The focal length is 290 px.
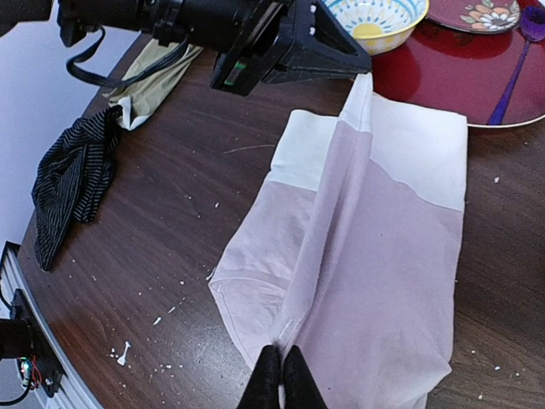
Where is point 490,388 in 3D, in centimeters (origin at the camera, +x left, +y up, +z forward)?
(-16.1, -14.0, 14.5)

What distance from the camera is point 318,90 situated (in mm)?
268

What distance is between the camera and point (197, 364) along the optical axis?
0.227 m

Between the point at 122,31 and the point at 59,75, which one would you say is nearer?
the point at 59,75

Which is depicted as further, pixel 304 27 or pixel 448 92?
pixel 448 92

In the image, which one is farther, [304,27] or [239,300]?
[239,300]

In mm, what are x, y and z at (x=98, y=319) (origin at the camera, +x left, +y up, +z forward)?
(210, -138, 278)

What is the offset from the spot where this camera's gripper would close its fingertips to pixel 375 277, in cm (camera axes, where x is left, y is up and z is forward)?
(-6.7, 0.2, 9.9)

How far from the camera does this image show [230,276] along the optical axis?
0.239 meters

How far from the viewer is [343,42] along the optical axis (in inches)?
6.91

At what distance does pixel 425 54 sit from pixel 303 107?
14.1cm

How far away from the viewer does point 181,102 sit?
328mm

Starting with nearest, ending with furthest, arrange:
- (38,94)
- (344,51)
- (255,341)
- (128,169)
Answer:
(344,51) < (255,341) < (128,169) < (38,94)

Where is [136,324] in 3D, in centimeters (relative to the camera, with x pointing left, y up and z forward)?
(14.5, -12.6, 25.9)

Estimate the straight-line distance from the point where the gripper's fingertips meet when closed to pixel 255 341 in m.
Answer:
0.137

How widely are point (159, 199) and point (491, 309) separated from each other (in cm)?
32.4

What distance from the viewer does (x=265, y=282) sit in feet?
0.749

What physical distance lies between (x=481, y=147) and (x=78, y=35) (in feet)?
0.997

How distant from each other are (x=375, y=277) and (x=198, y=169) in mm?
196

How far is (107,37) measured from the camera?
0.414 metres

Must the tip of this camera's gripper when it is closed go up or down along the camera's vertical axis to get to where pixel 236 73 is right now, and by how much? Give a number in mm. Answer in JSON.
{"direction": "up", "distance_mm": 132}

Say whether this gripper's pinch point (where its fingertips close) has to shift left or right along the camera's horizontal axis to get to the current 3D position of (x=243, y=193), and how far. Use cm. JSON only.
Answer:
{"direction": "left", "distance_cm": 3.2}

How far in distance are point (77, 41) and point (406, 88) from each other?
0.870 feet

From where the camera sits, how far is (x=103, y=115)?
307mm

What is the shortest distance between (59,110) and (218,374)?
0.521 meters

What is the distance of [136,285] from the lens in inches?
10.70

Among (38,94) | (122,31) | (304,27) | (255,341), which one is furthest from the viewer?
(122,31)
